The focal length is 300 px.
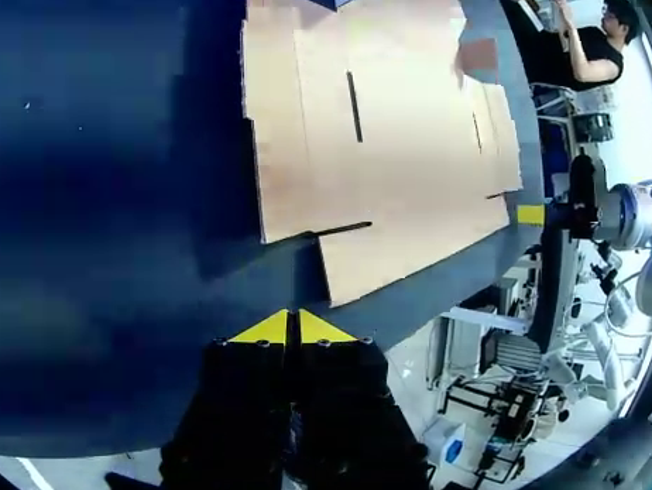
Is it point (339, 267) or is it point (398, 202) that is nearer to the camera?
point (339, 267)

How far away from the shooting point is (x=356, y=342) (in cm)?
9.1

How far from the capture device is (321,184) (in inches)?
5.80

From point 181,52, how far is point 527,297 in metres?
4.22

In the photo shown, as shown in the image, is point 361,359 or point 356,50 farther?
point 356,50

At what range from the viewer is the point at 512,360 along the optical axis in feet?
5.19

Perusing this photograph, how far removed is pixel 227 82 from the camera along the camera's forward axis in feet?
0.37

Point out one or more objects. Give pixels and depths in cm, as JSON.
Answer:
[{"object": "cardboard", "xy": [384, 141], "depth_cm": 17.8}]

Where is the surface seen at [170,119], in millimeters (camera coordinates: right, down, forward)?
(-62, -49, 100)

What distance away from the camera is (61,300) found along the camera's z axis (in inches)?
3.09

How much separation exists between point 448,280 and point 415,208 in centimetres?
8.5

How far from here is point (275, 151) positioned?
0.12 meters

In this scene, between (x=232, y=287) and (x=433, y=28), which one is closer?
(x=232, y=287)

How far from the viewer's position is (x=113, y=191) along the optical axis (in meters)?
0.09

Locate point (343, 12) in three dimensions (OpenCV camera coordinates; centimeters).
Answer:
(1.6, -15.1, 15.2)

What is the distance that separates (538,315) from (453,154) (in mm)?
1305

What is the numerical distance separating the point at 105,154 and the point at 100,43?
0.05 meters

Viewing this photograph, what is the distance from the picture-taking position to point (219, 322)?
0.12 m
